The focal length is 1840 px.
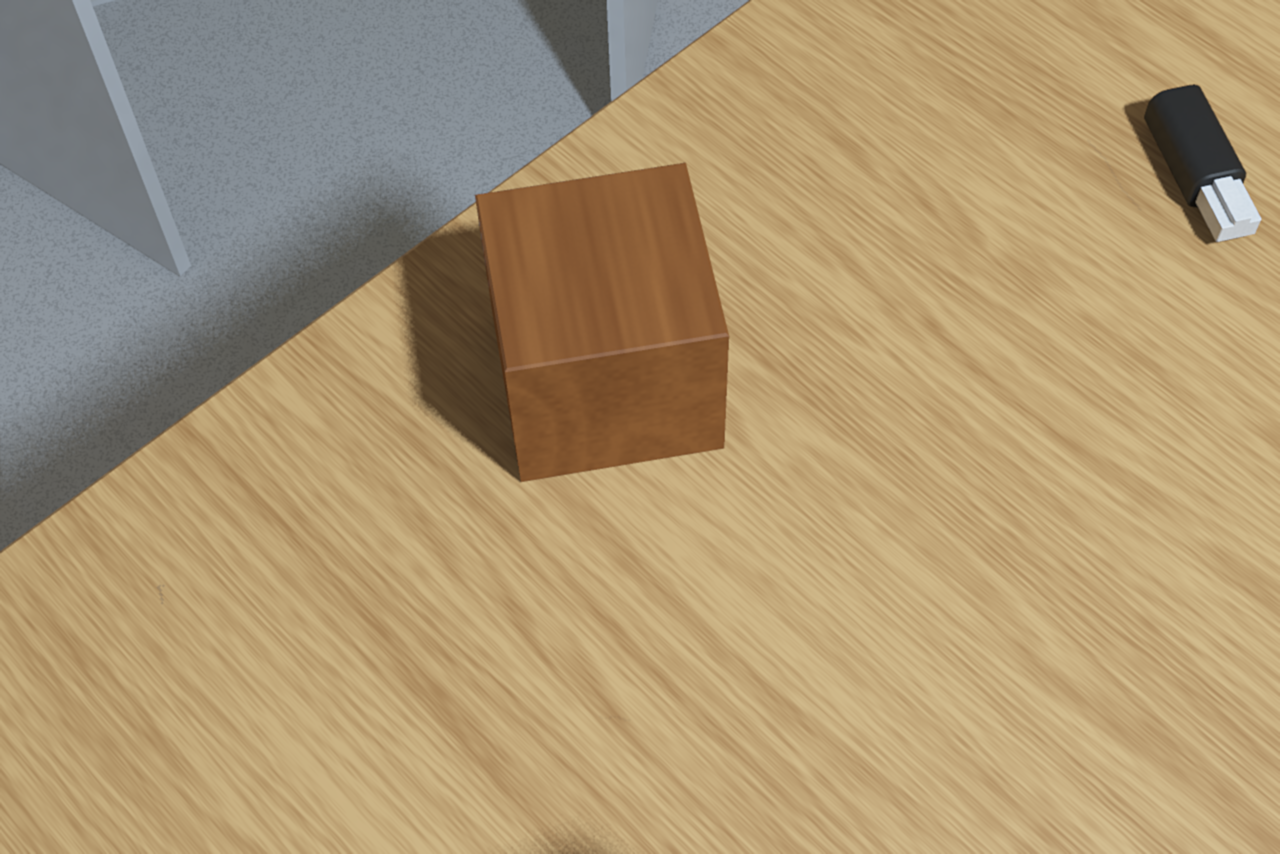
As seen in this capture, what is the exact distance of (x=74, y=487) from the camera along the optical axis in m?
1.532

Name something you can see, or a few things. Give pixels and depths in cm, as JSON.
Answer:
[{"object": "block", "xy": [605, 320], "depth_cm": 44.5}]

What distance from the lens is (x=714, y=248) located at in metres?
0.523

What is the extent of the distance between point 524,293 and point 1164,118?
8.00 inches

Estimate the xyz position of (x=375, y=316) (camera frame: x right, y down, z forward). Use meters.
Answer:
(-0.074, -0.031, 0.513)

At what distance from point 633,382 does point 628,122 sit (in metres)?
0.124

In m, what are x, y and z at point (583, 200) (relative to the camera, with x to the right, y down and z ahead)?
(-0.014, -0.057, 0.464)

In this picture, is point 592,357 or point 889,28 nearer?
point 592,357

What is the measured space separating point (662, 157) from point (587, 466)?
0.108 meters

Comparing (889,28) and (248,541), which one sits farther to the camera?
(889,28)

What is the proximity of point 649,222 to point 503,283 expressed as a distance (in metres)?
0.040

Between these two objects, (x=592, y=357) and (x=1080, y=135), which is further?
(x=1080, y=135)

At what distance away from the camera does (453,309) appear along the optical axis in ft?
1.686

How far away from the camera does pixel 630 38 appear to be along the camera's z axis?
1621 millimetres

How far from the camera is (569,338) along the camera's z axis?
0.442 meters

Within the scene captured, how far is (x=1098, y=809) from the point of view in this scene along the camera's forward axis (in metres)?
0.436

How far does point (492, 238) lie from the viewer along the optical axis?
45.8 centimetres

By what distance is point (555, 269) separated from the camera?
0.453m
